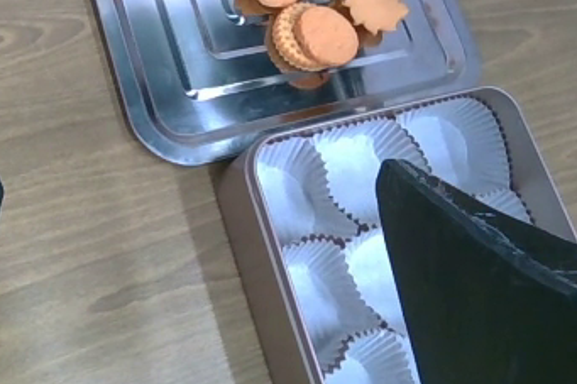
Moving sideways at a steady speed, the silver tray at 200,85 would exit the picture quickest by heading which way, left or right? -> left
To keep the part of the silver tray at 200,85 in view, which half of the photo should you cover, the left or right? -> right
